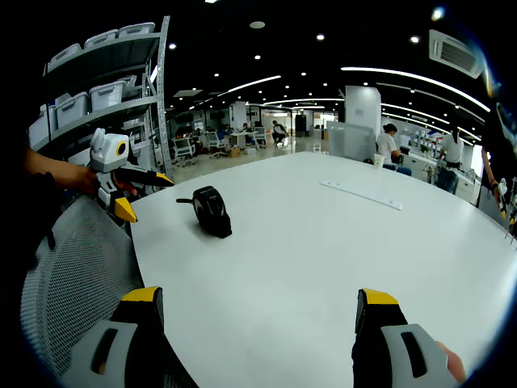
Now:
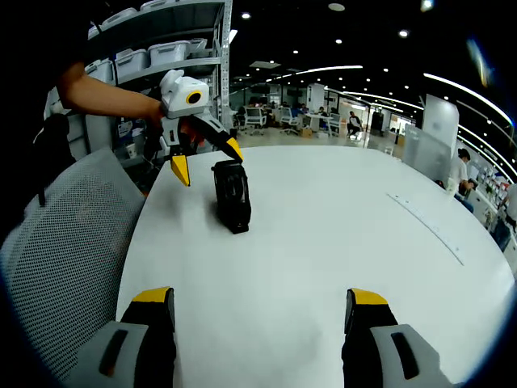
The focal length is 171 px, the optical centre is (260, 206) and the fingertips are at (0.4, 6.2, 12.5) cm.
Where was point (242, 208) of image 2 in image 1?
[223, 219]
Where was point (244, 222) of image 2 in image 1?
[228, 228]
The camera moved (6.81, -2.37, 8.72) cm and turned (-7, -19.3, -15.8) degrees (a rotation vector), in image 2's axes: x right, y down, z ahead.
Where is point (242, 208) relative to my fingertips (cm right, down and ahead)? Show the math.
In image 1: (223, 219)
Lens distortion: small
Without the rotation = (223, 219) rotated by (7, 19.3, 15.8) degrees = (281, 196)
Parallax in x = 281 − 242 = 39 px
Pixels from centre = 281 − 260 = 21 px
Depth = (focal length × move right − pixels from centre × move ahead) ÷ parallax = (171 × 6.81 − 21 × 8.72) ÷ 39 = (1164.51 − 183.12) ÷ 39 = 981.39 ÷ 39 = 25.2 cm
Right of the camera = (x − centre x) × depth ÷ focal length = (242 − 260) × 25.2 ÷ 171 = -2.7 cm
Down from the camera = (y − centre y) × depth ÷ focal length = (208 − 206) × 25.2 ÷ 171 = 0.3 cm
Offset = (right, down, depth) − fingertips = (-2.7, 0.3, 25.2) − (0.4, 6.2, 12.5) = (-3.1, -5.9, 12.7) cm
Between the fingers? no
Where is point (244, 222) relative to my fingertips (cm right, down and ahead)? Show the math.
In image 1: (228, 228)
Lens distortion: small
Without the rotation = (228, 228) rotated by (7, 19.3, 15.8) degrees = (284, 205)
Parallax in x = 284 − 244 = 40 px
Pixels from centre = 284 − 260 = 24 px
Depth = (focal length × move right − pixels from centre × move ahead) ÷ parallax = (171 × 6.81 − 24 × 8.72) ÷ 40 = (1164.51 − 209.28) ÷ 40 = 955.23 ÷ 40 = 23.9 cm
Right of the camera = (x − centre x) × depth ÷ focal length = (244 − 260) × 23.9 ÷ 171 = -2.2 cm
Down from the camera = (y − centre y) × depth ÷ focal length = (222 − 206) × 23.9 ÷ 171 = 2.2 cm
Offset = (right, down, depth) − fingertips = (-2.2, 2.2, 23.9) − (0.4, 6.2, 12.5) = (-2.6, -4.0, 11.4) cm
Between the fingers? no
